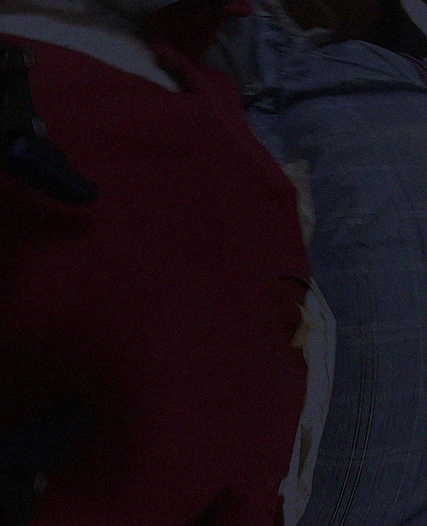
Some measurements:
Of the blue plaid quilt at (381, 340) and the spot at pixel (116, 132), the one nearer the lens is the spot at pixel (116, 132).
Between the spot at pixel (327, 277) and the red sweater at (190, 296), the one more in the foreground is the red sweater at (190, 296).
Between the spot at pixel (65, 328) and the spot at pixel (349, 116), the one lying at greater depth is the spot at pixel (349, 116).
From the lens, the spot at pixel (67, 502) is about 0.07 metres away.
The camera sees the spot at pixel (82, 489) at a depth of 0.08 metres.
